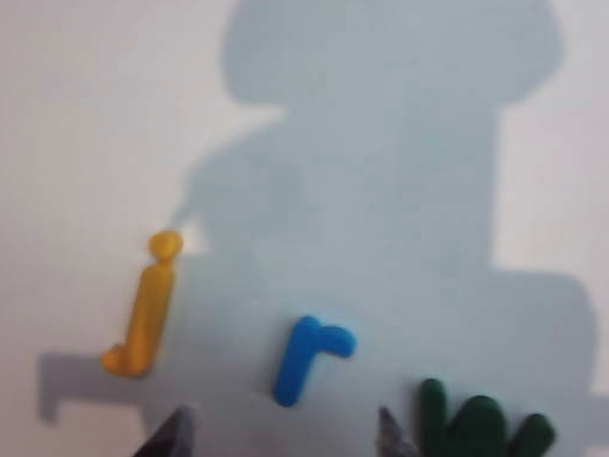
true distance pixel (368, 268) to pixel (296, 252) - 0.019 m
pixel (166, 211) depth estimate - 0.148 m
lens-to-pixel (0, 238) distance - 0.158 m
pixel (296, 252) range from camera - 0.142 m
spatial distance pixel (405, 262) to pixel (601, 392) - 0.057 m
direct distance pixel (0, 238)–pixel (166, 211) - 0.050 m
pixel (365, 55) depth (from camera) - 0.134 m
distance from camera to pixel (405, 262) - 0.137 m
